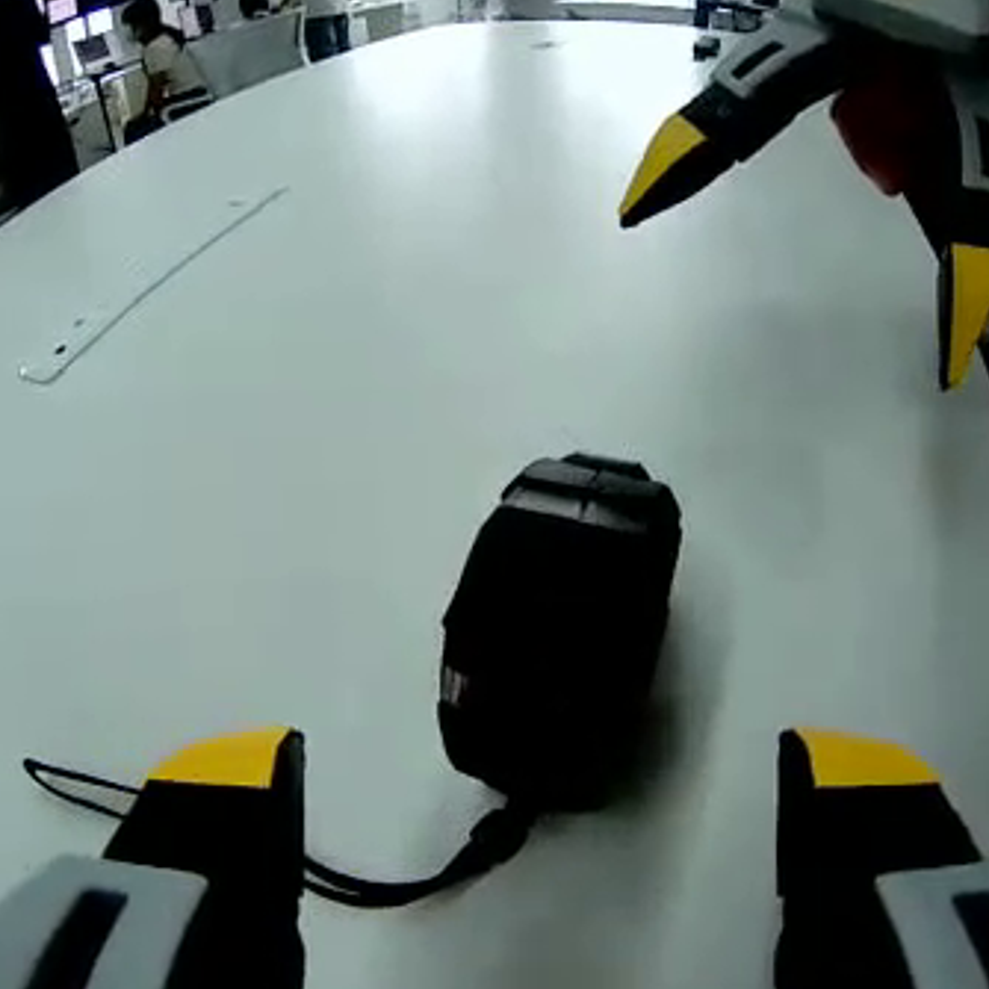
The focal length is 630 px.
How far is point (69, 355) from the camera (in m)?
0.327
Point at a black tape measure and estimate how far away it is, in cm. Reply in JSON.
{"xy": [559, 618], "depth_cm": 11.9}
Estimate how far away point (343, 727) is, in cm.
17.4
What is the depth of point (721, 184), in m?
0.494
